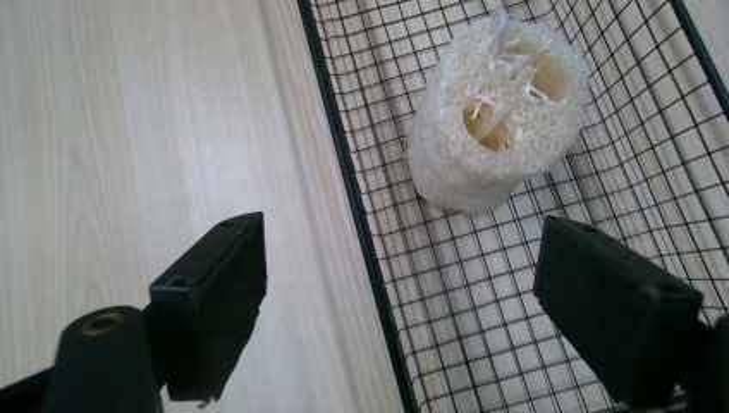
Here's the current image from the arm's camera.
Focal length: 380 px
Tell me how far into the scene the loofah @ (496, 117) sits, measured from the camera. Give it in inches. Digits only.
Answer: 5.6
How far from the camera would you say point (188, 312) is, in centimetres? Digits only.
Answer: 6.3
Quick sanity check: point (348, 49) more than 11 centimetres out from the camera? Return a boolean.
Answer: true
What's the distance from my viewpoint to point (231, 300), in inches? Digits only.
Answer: 3.0
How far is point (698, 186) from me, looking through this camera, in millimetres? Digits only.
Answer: 207
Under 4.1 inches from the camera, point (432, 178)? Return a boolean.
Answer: false
